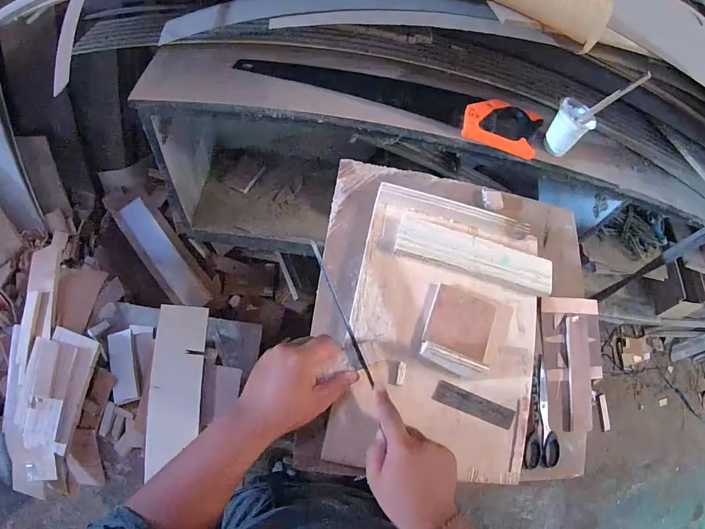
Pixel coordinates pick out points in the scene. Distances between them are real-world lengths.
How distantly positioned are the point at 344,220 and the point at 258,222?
1.913 ft

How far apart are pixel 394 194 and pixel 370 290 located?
0.142 metres

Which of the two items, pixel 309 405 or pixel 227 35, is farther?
pixel 227 35

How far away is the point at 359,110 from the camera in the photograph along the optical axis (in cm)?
58.6

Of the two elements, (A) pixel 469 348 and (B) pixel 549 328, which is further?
(B) pixel 549 328

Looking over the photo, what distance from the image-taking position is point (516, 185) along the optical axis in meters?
1.047

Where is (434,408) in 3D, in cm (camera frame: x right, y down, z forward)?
(9.4, 16.6, 43.5)

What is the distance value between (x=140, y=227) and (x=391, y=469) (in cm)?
132.6

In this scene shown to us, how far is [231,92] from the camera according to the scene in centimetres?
56.2

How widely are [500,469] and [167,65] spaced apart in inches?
31.29

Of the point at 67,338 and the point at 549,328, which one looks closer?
the point at 549,328

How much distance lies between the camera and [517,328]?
0.492 meters

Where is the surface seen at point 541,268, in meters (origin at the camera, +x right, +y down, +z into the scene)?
(0.258, 0.005, 0.508)

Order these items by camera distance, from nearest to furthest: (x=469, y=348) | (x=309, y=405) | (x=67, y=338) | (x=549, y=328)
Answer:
(x=309, y=405)
(x=469, y=348)
(x=549, y=328)
(x=67, y=338)

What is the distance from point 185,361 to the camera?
771 mm

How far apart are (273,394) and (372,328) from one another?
0.147 meters

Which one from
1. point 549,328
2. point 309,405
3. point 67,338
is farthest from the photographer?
point 67,338

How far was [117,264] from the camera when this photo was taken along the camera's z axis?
1.315 metres

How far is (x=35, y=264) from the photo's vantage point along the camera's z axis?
0.779 metres

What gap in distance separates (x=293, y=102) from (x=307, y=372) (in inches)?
15.75

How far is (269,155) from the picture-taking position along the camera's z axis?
1016 millimetres

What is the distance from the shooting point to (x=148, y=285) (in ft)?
4.394

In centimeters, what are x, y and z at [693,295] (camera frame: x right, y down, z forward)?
(112.7, 9.2, 96.9)
